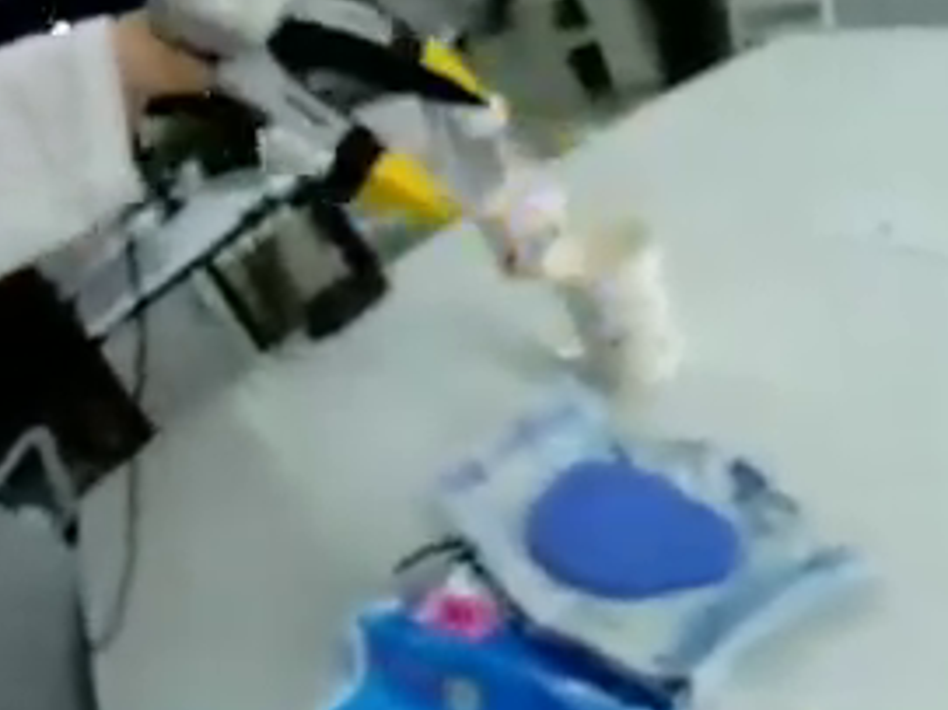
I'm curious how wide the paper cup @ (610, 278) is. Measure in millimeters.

Around 55 mm, I'd say.

